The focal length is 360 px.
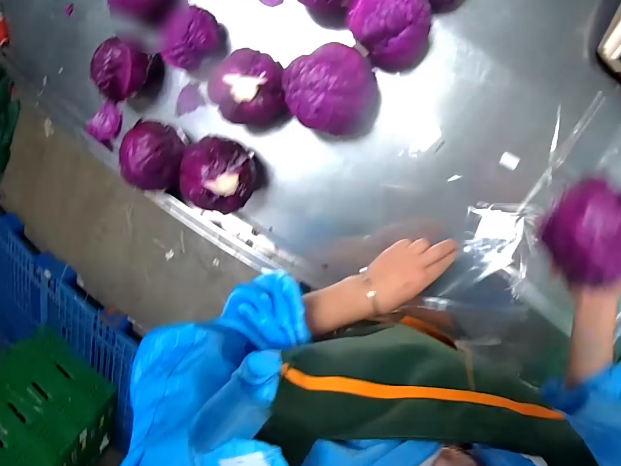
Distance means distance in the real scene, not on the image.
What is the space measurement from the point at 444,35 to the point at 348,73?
0.186 metres

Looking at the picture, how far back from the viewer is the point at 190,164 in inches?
17.35

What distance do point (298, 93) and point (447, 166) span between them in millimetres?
240

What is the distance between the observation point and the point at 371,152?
1.607 ft

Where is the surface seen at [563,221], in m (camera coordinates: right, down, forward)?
(0.211, -0.006, 0.247)

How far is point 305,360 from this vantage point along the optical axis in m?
0.260

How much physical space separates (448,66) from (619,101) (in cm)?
29.8

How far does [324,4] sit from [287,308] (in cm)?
35.5

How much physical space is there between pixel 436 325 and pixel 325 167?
11.47 inches

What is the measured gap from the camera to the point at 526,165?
0.441m

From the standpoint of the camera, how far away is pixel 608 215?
0.215 m

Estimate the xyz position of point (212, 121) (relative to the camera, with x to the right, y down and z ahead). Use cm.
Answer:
(-15.4, -16.3, 51.4)

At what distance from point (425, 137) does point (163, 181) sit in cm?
37.7

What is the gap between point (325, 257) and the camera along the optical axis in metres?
0.538

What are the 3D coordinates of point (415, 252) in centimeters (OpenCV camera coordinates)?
(12.7, 2.4, 42.1)

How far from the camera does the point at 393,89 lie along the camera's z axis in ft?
1.508

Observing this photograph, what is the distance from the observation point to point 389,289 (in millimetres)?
417

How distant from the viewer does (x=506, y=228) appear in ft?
1.555
